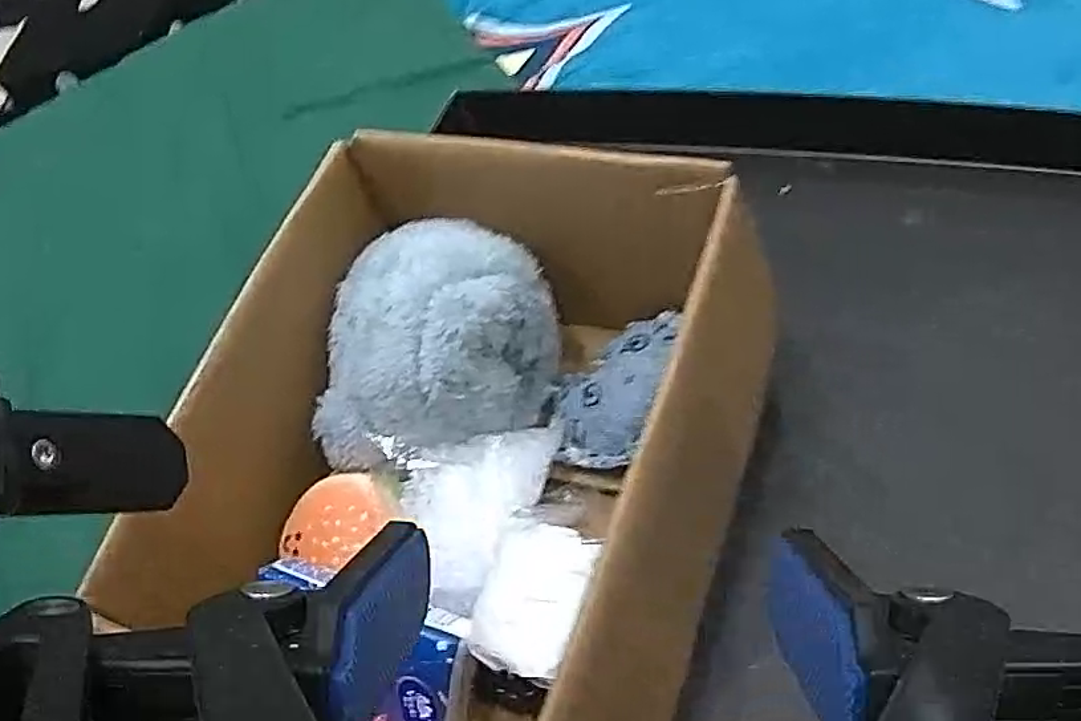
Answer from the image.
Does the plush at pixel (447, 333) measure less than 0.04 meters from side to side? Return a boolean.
false
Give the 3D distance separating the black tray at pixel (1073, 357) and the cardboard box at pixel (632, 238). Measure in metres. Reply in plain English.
About 0.174 meters apart.
